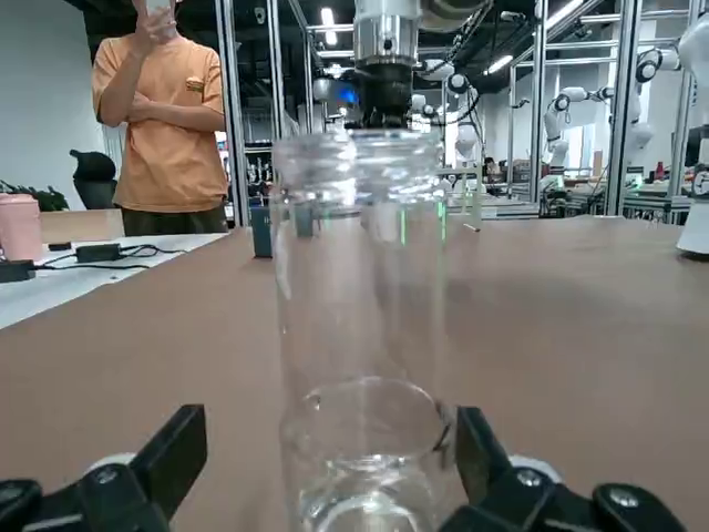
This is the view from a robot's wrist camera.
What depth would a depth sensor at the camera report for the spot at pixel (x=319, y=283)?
137 mm
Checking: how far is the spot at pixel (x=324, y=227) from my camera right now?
132 mm
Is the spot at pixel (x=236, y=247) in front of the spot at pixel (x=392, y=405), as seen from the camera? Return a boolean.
false
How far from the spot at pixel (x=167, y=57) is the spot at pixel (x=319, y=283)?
1707 mm
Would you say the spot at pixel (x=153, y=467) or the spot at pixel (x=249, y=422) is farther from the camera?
the spot at pixel (x=249, y=422)
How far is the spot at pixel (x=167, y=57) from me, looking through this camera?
1513 mm
